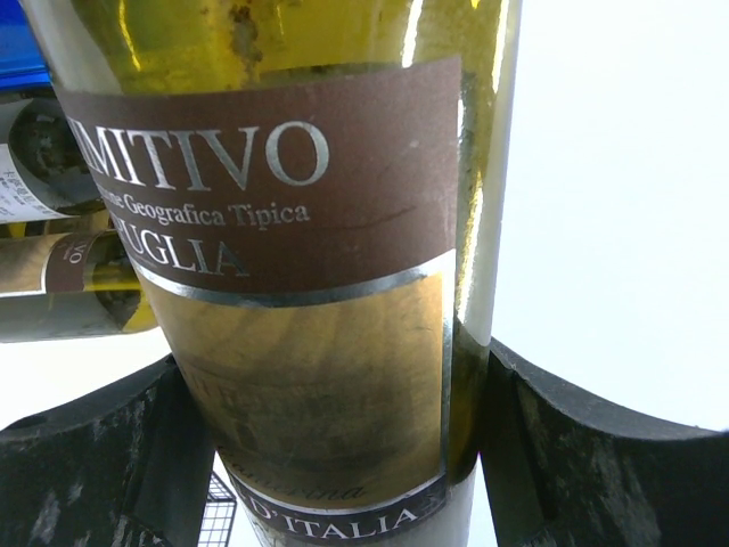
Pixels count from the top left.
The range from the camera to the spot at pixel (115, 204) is 6.5 centimeters.
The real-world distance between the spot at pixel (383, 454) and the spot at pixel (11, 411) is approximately 46.9 centimeters.
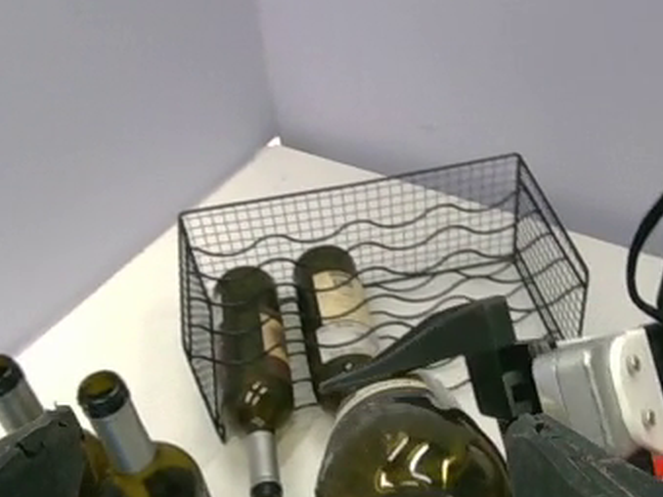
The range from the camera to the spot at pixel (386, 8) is 96.8 centimeters.
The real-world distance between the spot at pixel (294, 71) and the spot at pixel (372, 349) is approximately 51.6 centimeters.
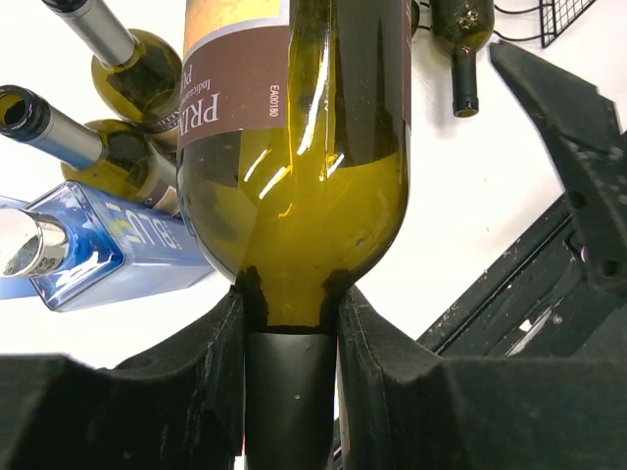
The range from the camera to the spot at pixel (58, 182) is 48.6 centimeters.
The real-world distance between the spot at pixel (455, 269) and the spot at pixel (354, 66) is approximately 44.1 centimeters.
